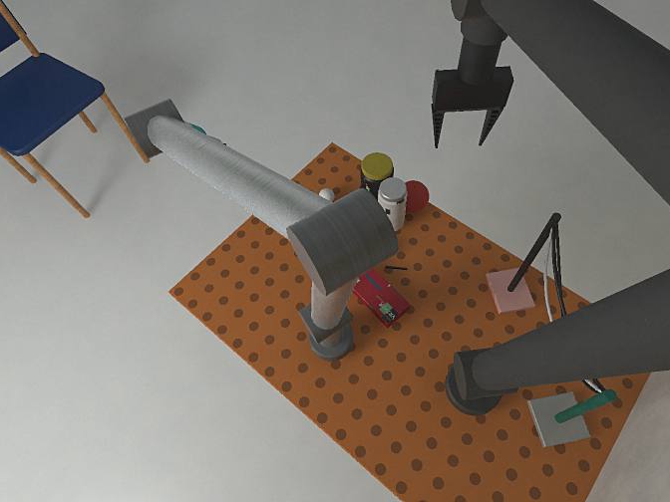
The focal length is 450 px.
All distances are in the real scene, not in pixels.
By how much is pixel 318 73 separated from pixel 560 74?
236.3cm

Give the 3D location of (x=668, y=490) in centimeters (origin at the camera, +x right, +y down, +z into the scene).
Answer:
(45.1, 32.5, 58.6)

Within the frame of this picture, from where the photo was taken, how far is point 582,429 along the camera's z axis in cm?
85.2

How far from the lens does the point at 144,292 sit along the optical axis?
6.440ft

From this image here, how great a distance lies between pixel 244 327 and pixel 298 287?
0.149m

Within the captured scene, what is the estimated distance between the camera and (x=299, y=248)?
41.3 centimetres

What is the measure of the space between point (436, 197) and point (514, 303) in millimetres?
1157

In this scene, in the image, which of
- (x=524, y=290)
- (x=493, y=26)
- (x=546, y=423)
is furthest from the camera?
(x=524, y=290)

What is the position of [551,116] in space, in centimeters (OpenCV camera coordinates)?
(111.9, -69.7, 227.6)

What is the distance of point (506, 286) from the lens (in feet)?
3.308

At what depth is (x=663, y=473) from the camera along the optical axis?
2.044 feet

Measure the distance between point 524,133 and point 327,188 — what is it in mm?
1516

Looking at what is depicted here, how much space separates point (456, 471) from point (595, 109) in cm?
74.9

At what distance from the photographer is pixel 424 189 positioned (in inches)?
42.97

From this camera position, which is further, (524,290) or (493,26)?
(524,290)

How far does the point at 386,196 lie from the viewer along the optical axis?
100.1 cm

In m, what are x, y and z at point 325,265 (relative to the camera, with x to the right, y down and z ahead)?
(-0.008, 0.012, 0.389)

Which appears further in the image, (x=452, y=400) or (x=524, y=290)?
(x=524, y=290)

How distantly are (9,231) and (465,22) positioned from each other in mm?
2292

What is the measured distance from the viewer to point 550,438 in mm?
849

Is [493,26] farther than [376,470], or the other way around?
[376,470]

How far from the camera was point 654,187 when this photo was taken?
277mm

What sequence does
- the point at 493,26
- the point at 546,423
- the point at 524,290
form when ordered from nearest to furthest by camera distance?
the point at 493,26, the point at 546,423, the point at 524,290
